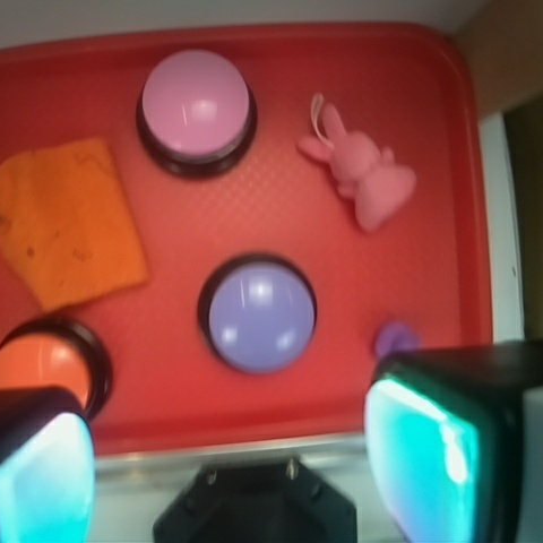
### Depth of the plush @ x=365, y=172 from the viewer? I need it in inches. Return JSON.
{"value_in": 9.9}

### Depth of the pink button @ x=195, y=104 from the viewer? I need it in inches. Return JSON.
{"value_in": 9.5}

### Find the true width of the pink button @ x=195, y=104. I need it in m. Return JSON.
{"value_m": 0.071}

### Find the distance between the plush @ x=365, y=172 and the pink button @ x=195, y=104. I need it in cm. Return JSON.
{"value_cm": 12.3}

